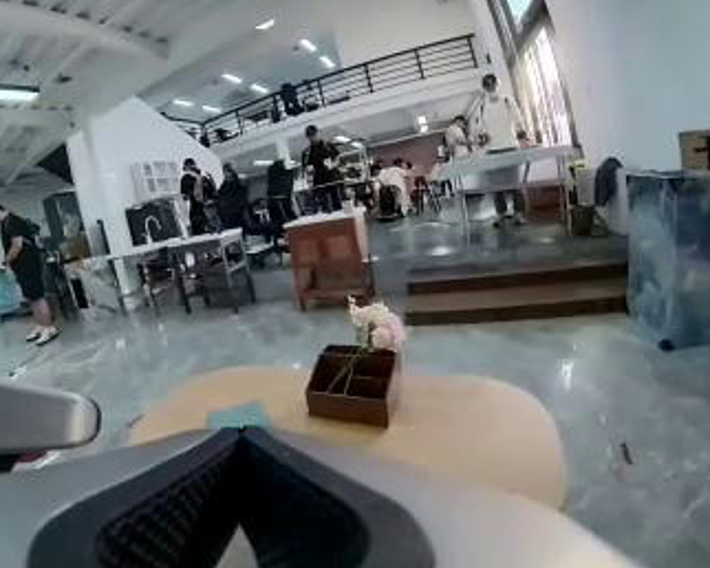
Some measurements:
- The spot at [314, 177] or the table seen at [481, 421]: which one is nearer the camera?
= table seen at [481, 421]
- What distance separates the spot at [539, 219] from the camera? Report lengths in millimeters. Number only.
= 3464
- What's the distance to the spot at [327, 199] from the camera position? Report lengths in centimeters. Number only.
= 390.1
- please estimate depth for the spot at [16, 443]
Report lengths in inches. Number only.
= 2.8
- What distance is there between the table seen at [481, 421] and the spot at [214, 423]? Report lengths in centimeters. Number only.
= 60.0
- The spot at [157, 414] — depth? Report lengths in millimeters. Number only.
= 776
